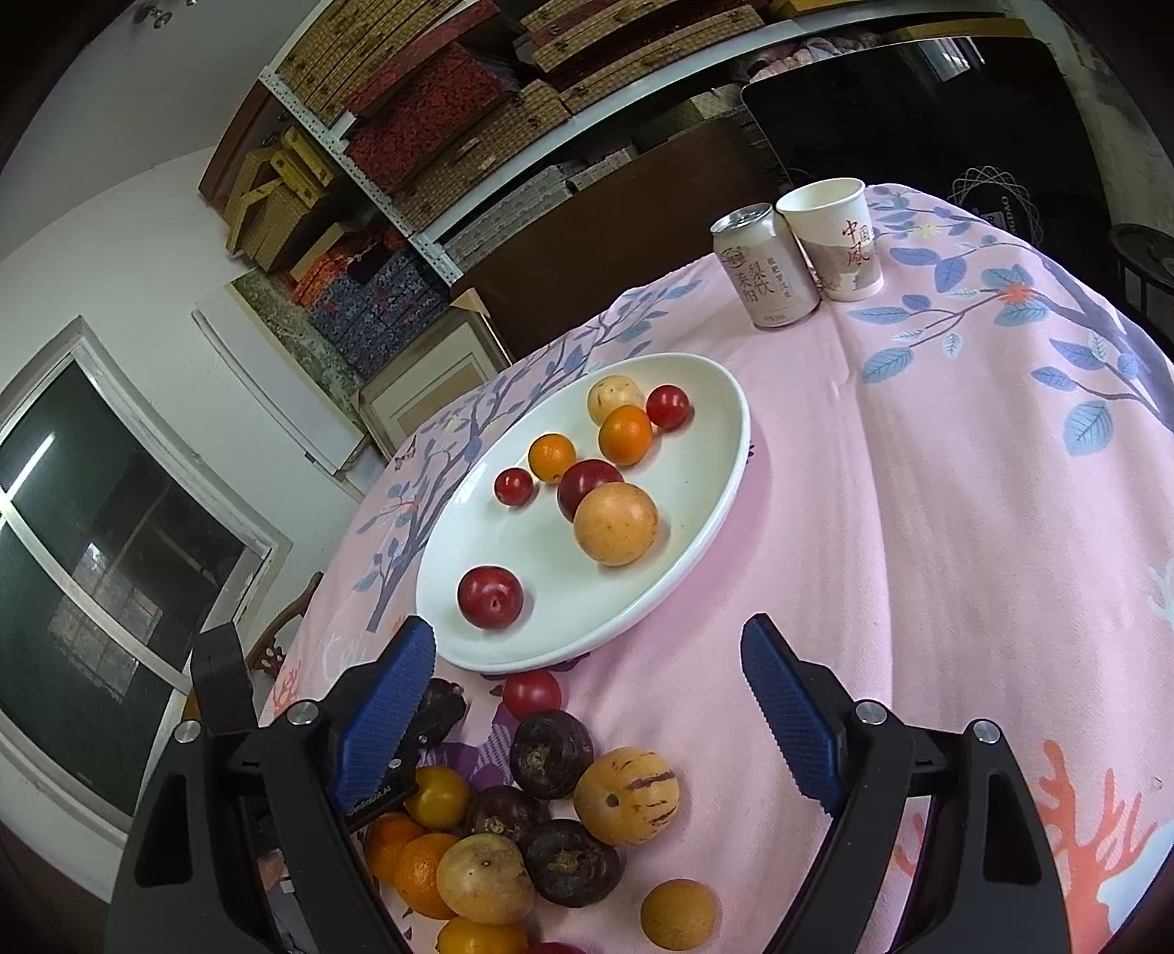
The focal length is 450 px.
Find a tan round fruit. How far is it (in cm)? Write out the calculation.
Pixel: (617, 521)
Edge pixels: (585, 551), (647, 495)
Size in the image = √((647 - 585)² + (551 - 495)²) = 84 px
True size ≈ 4.3 cm
Depth = focal length · true size / size in the image = 450 · 4.3 / 84 = 23.0 cm
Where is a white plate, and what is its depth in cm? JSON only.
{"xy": [580, 604], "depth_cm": 24.5}
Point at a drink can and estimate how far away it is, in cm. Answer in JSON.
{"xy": [756, 246], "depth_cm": 27.2}
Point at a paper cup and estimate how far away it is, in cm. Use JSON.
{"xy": [825, 213], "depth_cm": 22.8}
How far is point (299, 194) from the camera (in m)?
0.99
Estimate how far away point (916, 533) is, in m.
0.15
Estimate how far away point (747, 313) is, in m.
0.36
